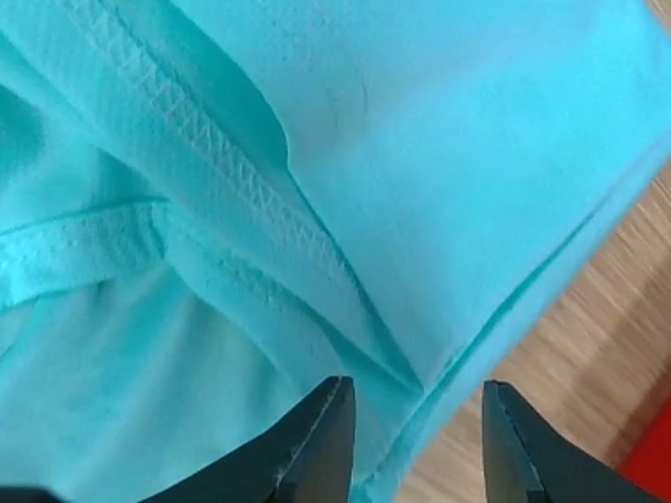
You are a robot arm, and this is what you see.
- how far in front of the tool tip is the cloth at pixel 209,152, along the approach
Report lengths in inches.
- 0.8 inches.
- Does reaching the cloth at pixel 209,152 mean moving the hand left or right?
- Left.
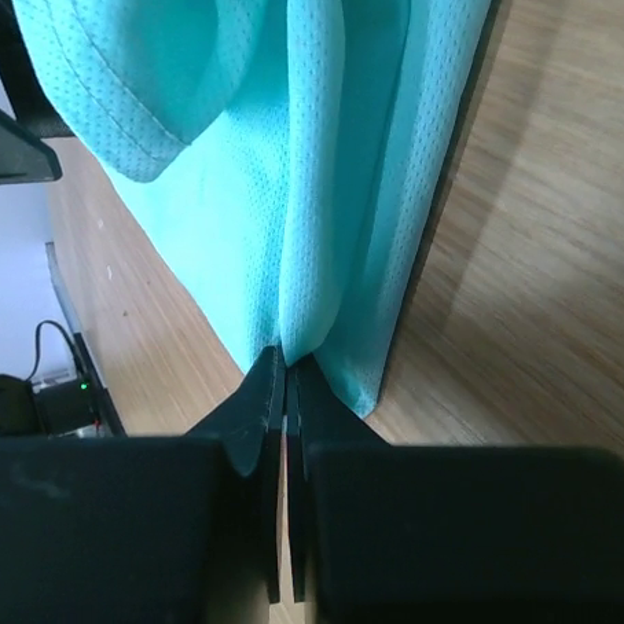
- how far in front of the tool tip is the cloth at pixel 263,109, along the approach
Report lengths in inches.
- 1.1 inches.
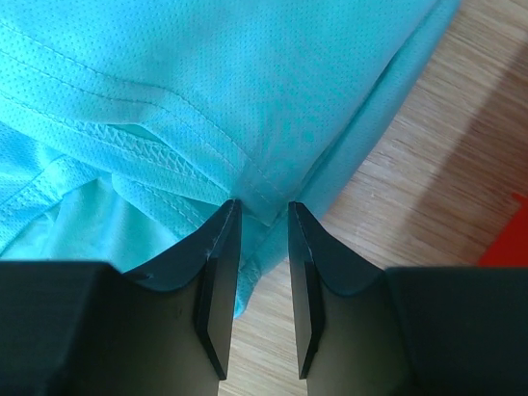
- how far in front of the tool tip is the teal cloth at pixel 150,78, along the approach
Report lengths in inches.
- 0.7 inches.
